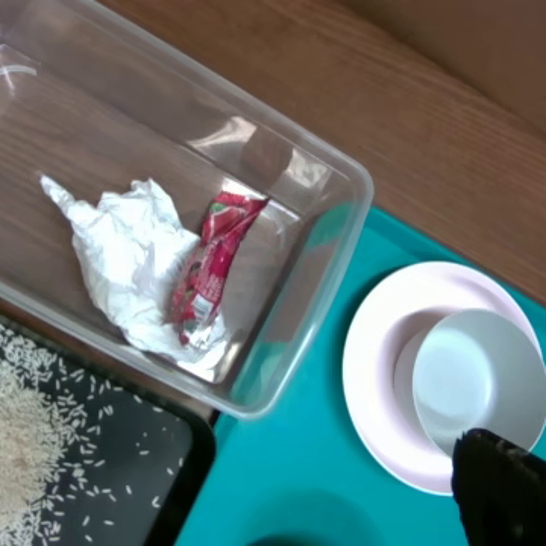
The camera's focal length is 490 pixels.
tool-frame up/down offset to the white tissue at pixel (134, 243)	6.0 cm down
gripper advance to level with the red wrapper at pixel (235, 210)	30.9 cm
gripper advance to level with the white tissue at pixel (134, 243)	25.0 cm
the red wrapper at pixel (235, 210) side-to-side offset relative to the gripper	1.2 cm right
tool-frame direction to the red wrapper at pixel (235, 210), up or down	down
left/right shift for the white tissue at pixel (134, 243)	6.1 cm left
